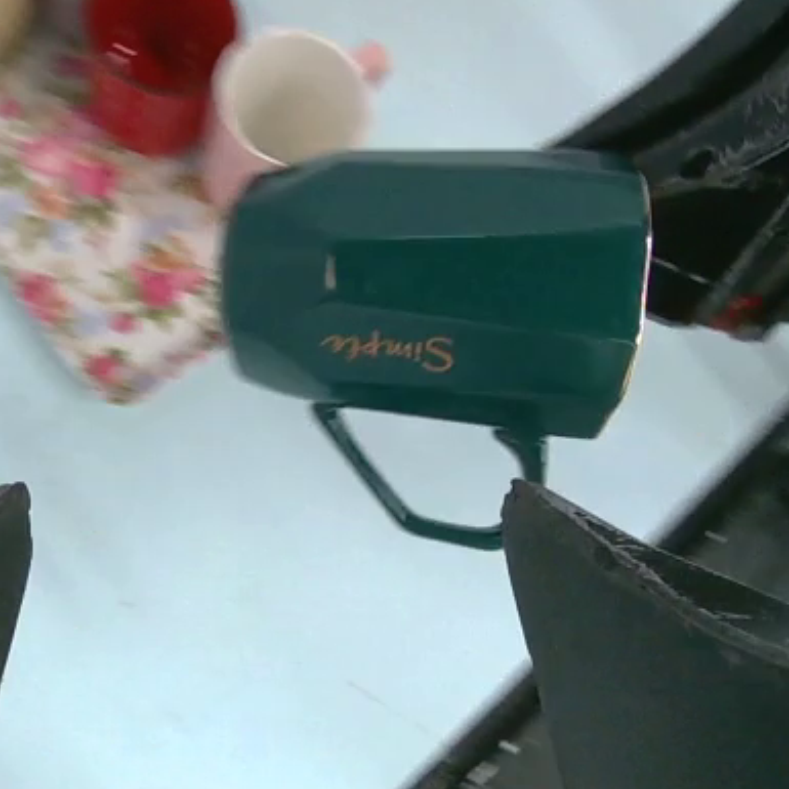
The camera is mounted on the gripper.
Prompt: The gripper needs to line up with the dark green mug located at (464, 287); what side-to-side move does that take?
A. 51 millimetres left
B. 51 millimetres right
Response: B

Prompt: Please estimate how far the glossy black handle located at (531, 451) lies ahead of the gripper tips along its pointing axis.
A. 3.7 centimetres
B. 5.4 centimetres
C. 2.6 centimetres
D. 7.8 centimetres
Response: B

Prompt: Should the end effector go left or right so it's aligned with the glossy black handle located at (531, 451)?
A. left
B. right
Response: B

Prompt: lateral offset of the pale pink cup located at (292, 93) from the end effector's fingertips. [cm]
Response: 1.2 centimetres right

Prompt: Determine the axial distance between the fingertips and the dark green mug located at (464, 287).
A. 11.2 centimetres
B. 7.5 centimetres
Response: B

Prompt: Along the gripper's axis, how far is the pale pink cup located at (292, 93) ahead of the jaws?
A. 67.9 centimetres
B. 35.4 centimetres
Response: B

